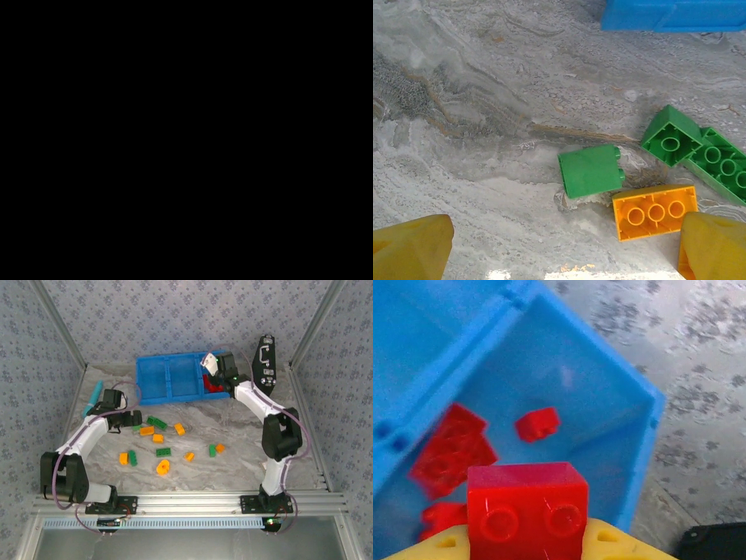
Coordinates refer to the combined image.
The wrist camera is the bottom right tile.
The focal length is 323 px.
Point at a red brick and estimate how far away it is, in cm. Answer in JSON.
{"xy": [527, 508], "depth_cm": 7.7}
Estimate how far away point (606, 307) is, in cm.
30.7
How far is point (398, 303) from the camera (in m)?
0.309
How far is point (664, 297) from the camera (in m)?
0.273
